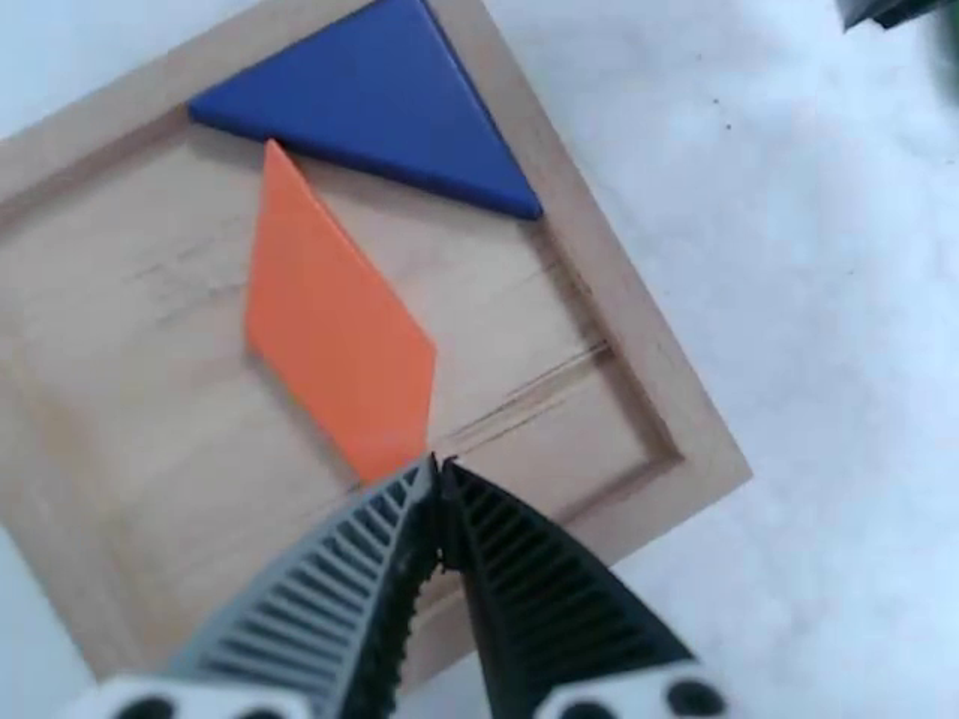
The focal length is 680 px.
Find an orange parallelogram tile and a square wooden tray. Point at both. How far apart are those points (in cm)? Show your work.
Orange parallelogram tile: at (333, 321), depth ≈ 12.5 cm
Square wooden tray: at (631, 339), depth ≈ 13.1 cm
Gap across the image ≈ 5.7 cm
Depth gap = 13.1 − 12.5 = 0.6 cm
Distance = √(gap across the image² + depth gap²) = √(5.7² + 0.6²) = 5.7 cm
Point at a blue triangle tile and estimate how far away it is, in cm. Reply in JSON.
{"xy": [373, 105], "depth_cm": 12.4}
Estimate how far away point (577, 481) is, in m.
0.131
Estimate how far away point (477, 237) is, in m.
0.131
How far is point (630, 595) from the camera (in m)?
0.093
